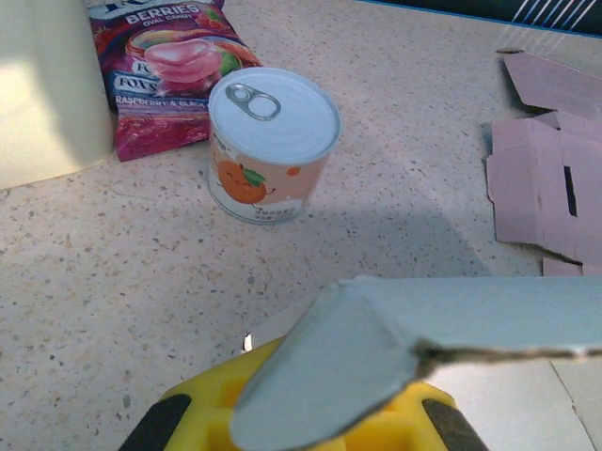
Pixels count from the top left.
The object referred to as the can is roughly 9.4 centimetres long.
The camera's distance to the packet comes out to 25.2 centimetres.
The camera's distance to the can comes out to 19.8 centimetres.
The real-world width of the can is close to 6.7 centimetres.
